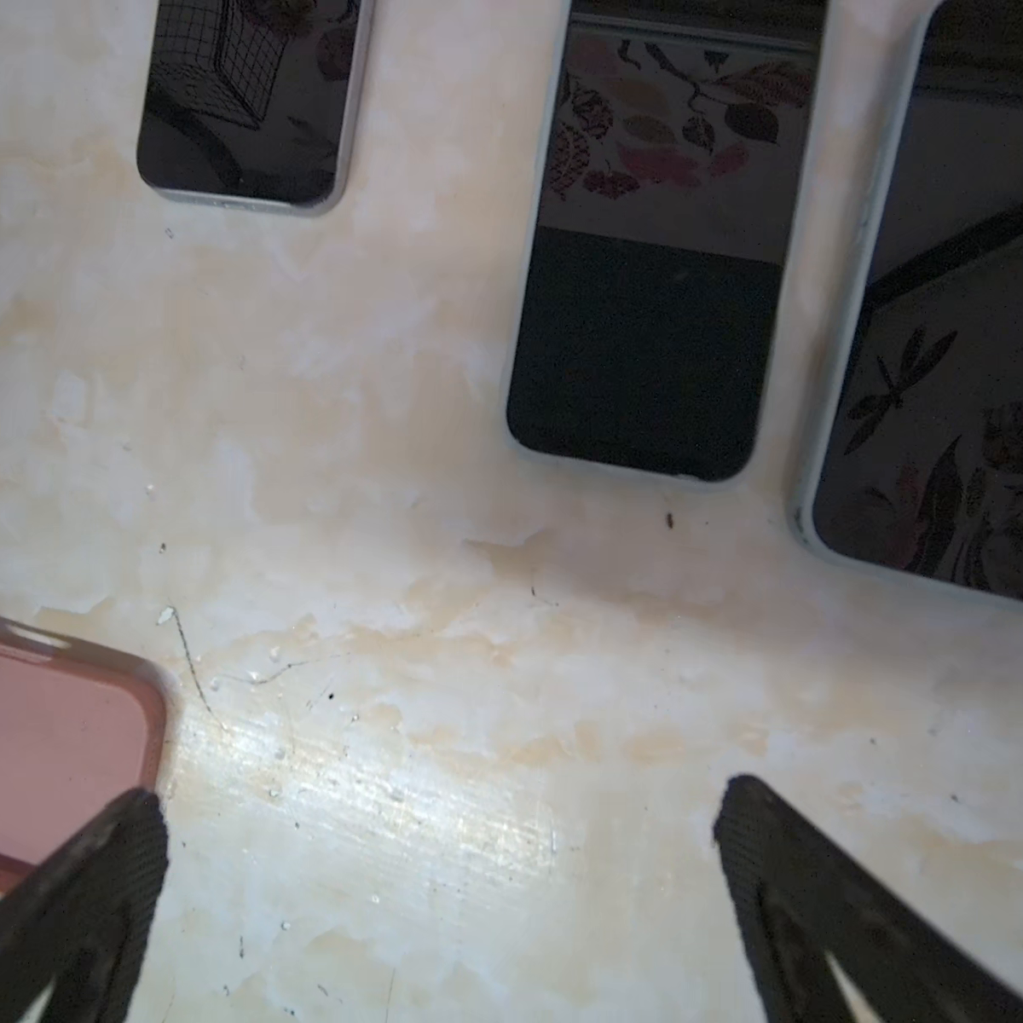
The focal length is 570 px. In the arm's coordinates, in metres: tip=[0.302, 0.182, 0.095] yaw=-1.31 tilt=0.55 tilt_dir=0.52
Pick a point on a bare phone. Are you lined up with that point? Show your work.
Bare phone: pixel (255, 96)
Where the gripper would land: (475, 679)
Gap right in the image ≈ -0.068 m
Gap up in the image ≈ 0.172 m
Image right, in the arm's axes = (cos(yaw), sin(yaw)) = (cos(-1.31), sin(-1.31)) = (0.258, -0.966)
Image up, in the arm's axes = (-sin(yaw), cos(yaw)) = (0.966, 0.258)
Move = gap right * image right + gap up * image up = -0.068 * (0.258, -0.966) + 0.172 * (0.966, 0.258) = (0.149, 0.110) m
Goal = tip + move = (0.302, 0.182) + (0.149, 0.110) = (0.451, 0.292) m
Distance to move = sqrt(0.149^2 + 0.110^2) = 0.185 m
Lined up (within 0.02 m)? 0.185 >= 0.02, so no
